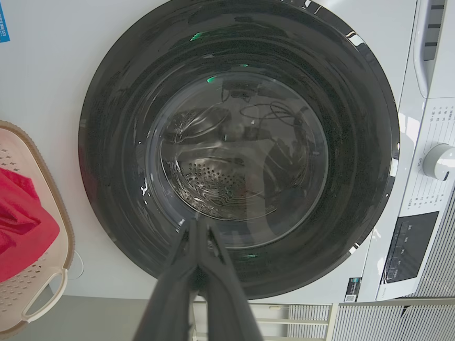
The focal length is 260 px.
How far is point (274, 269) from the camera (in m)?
0.422
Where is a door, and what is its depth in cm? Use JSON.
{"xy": [237, 149], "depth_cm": 41.9}
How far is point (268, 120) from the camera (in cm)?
39.0
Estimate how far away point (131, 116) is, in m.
0.360
